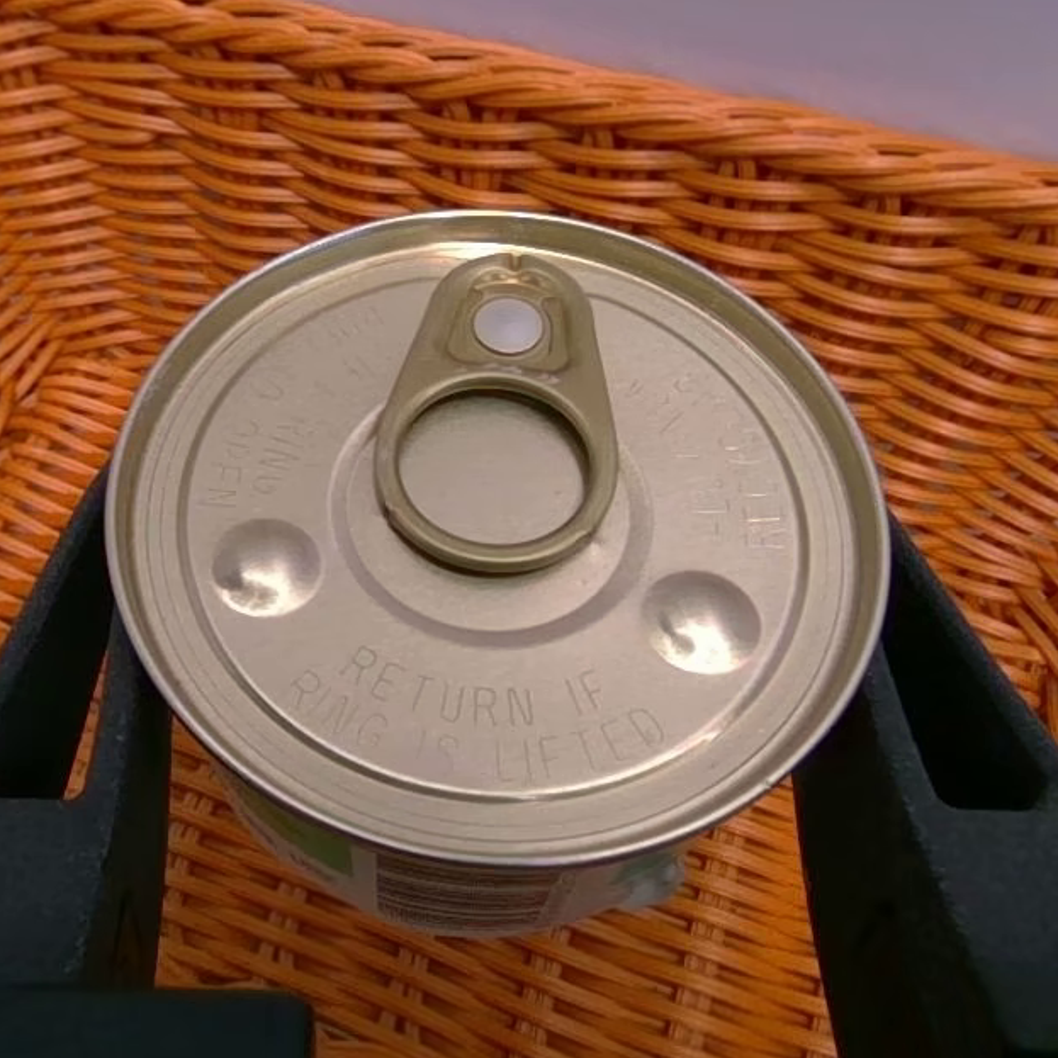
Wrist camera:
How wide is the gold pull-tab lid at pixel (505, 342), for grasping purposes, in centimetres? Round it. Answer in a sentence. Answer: Side to side, the width of the gold pull-tab lid at pixel (505, 342) is about 2cm.
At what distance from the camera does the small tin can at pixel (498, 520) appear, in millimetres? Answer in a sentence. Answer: Seen from the camera, the small tin can at pixel (498, 520) lies at a depth of 94mm.
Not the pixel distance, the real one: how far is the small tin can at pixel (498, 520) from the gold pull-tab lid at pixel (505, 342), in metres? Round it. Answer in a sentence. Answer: From the small tin can at pixel (498, 520) to the gold pull-tab lid at pixel (505, 342) it is 0.02m.
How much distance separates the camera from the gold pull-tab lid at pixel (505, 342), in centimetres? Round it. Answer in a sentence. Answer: From the lens, the gold pull-tab lid at pixel (505, 342) is about 10cm away.
